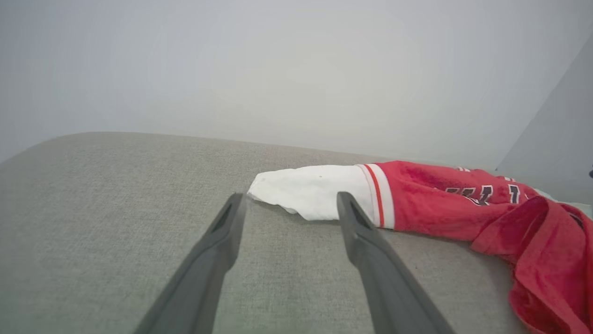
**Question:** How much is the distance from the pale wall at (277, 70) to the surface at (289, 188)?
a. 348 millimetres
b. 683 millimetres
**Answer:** a

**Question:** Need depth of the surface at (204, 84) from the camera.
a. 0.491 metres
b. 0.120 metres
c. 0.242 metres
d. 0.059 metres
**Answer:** a

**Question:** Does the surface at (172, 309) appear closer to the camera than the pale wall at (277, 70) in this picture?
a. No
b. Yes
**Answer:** b

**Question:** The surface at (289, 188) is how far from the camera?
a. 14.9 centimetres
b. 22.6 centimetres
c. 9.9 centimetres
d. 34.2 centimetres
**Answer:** b

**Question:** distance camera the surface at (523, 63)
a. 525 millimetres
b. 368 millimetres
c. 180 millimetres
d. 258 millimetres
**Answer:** a

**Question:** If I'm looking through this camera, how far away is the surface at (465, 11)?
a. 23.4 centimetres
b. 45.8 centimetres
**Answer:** b

